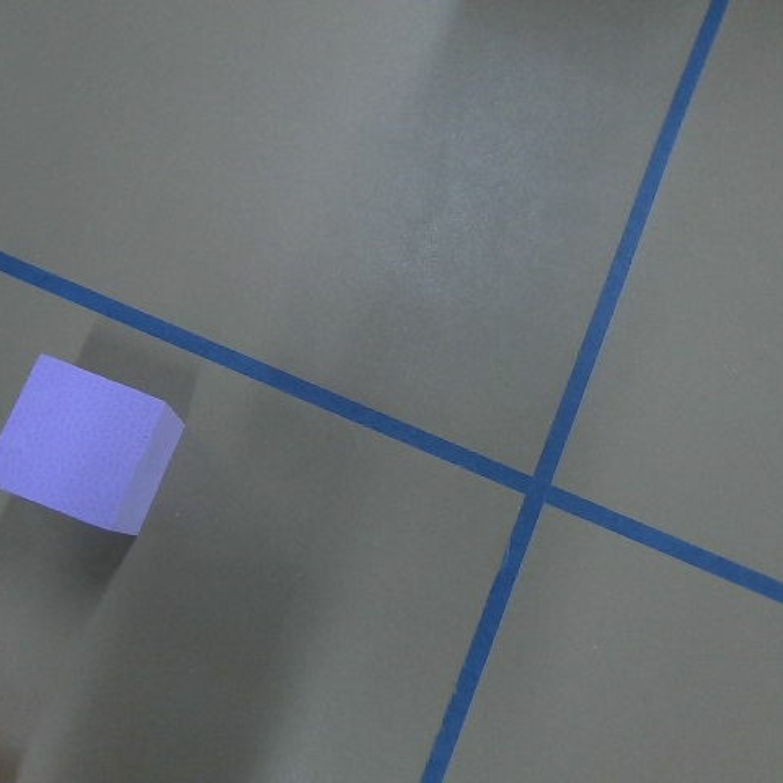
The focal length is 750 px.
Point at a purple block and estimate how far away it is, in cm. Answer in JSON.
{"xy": [84, 447], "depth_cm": 32.7}
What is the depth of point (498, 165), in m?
0.43
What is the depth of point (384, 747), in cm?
36.3
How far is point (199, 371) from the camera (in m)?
0.40
